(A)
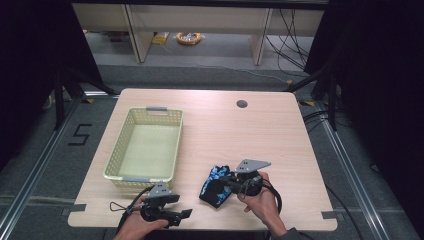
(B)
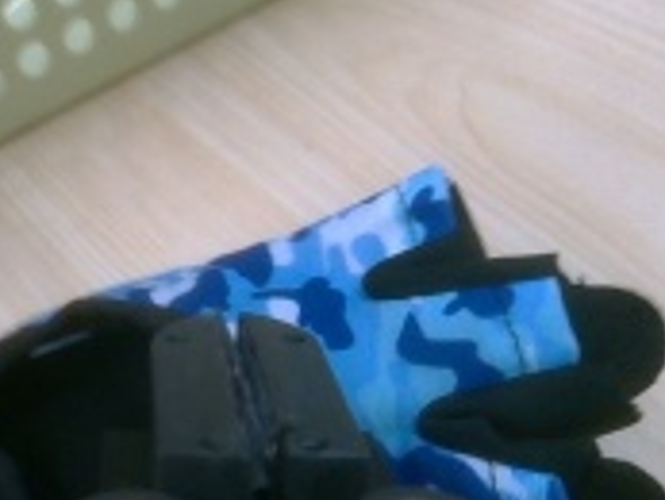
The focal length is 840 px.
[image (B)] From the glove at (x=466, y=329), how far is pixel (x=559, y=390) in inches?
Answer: 0.6 inches
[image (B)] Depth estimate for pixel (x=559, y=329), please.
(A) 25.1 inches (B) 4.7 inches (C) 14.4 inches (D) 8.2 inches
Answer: B
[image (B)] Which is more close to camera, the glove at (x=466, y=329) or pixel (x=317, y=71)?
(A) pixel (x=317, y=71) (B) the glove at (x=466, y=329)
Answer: B
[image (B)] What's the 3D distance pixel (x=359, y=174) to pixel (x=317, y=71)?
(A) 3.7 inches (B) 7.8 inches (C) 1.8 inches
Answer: C
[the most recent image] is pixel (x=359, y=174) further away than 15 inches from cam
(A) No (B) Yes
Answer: A
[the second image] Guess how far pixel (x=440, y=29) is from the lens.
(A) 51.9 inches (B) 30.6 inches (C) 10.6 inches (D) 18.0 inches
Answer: C
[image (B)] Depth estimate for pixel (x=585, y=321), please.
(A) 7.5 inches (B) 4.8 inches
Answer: B
